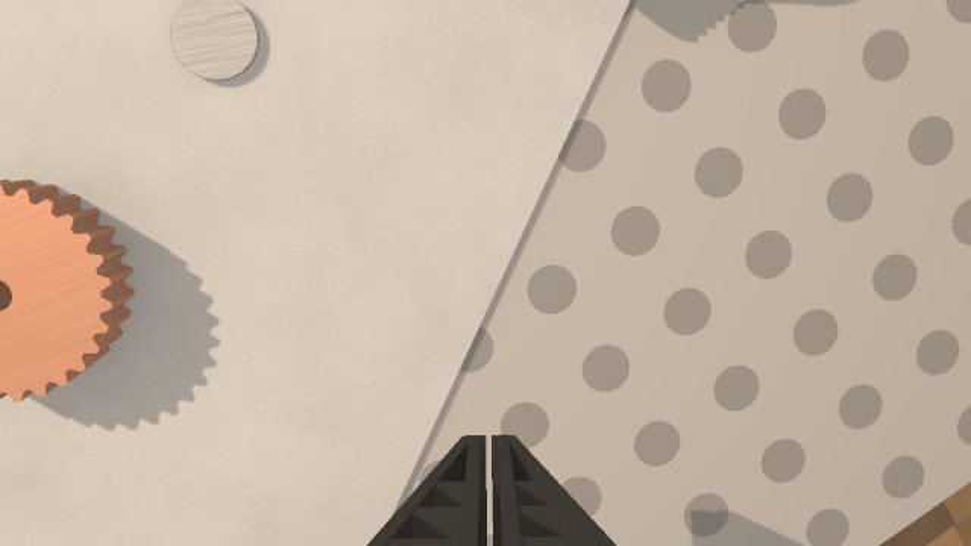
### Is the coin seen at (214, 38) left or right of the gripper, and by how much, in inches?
The lateral move that lines the hand up with the coin seen at (214, 38) is 2.4 inches left.

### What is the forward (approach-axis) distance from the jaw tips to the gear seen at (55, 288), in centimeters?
In the gripper's forward direction, the gap from the tips to the gear seen at (55, 288) measures 2.0 centimeters.

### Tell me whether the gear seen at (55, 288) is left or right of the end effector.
In the photo, the gear seen at (55, 288) is found to the left of the gripper.

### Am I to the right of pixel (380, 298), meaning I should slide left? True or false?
true

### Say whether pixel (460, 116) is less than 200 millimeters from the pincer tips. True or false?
true

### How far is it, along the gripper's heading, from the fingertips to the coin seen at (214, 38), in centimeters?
Depth-wise, along the approach, the coin seen at (214, 38) lies in front of the fingers by 3.3 centimeters.

